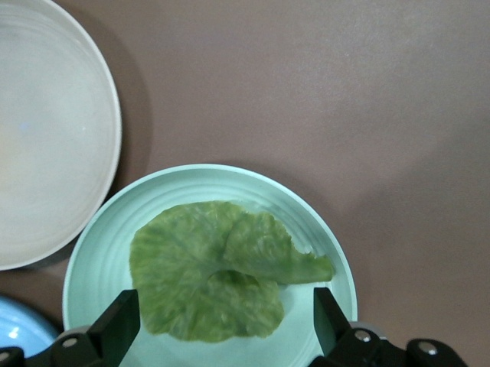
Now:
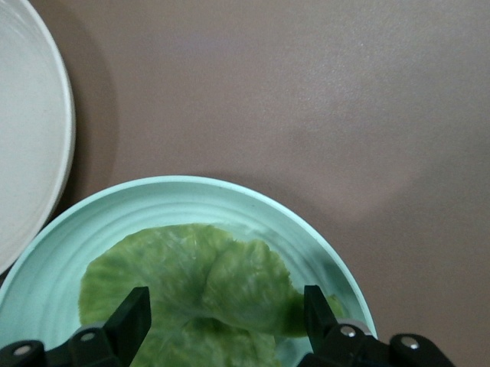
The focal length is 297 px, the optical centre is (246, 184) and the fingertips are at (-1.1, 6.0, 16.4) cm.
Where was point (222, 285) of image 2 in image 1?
[238, 245]
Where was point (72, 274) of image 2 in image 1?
[122, 239]
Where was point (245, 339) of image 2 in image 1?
[255, 288]
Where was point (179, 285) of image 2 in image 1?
[204, 247]
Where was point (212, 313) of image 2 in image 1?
[231, 266]
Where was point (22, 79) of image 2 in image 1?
[76, 87]
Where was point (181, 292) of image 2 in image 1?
[206, 252]
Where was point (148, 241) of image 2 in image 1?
[180, 214]
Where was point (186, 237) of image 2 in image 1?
[209, 211]
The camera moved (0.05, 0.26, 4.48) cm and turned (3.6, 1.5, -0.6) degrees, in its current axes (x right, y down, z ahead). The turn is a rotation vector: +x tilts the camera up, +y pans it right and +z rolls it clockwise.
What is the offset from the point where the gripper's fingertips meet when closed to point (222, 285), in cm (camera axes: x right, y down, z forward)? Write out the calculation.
Match in image 1: (238, 245)
Lens distortion: small
Corrected for the turn = (238, 245) rotated by (-3.6, -1.5, 0.6) degrees = (229, 265)
Shift in y = 265 − 285 = -20 px
Pixels from centre = 265 − 184 = 81 px
Depth = (focal length × move down − pixels from centre × move ahead) ÷ shift = (297 × 0.26 − 81 × 4.48) ÷ (-20) = (77.22 − 362.88) ÷ (-20) = -285.66 ÷ (-20) = 14.3 cm
Right of the camera = (x − centre x) × depth ÷ focal length = (222 − 246) × 14.3 ÷ 297 = -1.2 cm
Down from the camera = (y − centre y) × depth ÷ focal length = (285 − 184) × 14.3 ÷ 297 = 4.9 cm
Offset = (right, down, depth) − fingertips = (-1.2, 4.9, 14.3) − (-1.1, 6.0, 16.4) = (-0.1, -1.1, -2.1) cm
Between the fingers? maybe
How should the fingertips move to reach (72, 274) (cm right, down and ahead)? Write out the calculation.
Match in image 1: (122, 239)
Lens distortion: small
Corrected for the turn = (122, 239) rotated by (-3.6, -1.5, 0.6) degrees = (110, 258)
Shift in x = 110 − 72 = 38 px
Pixels from centre = 110 − 246 = -136 px
Depth = (focal length × move right − pixels from centre × move ahead) ÷ shift = (297 × 0.05 − (-136) × 4.48) ÷ 38 = (14.85 − (-609.28)) ÷ 38 = 624.13 ÷ 38 = 16.4 cm
Right of the camera ≈ -9.8 cm
Down from the camera ≈ 5.0 cm
Offset = (right, down, depth) − fingertips = (-9.8, 5.0, 16.4) − (-1.1, 6.0, 16.4) = (-8.7, -1.0, 0.0) cm
Between the fingers? no
